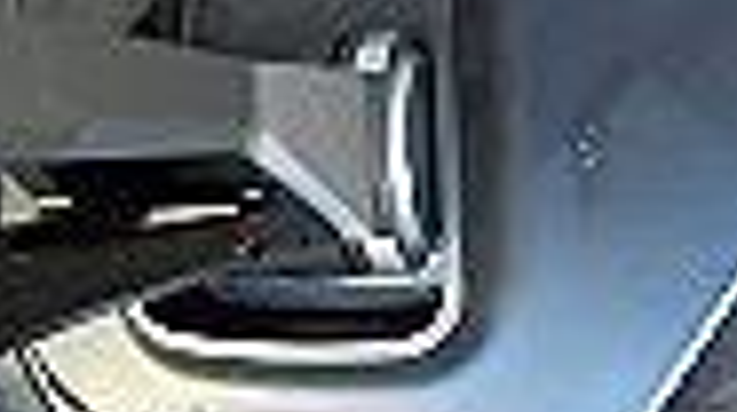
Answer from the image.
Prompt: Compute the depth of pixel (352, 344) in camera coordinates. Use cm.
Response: 39.5 centimeters

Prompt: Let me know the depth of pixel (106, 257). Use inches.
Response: 7.6 inches

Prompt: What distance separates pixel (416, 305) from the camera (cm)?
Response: 44.1 centimeters

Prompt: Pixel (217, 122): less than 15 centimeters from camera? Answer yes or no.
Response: no

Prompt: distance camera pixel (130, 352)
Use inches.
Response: 18.5 inches

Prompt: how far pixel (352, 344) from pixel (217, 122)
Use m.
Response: 0.202 meters

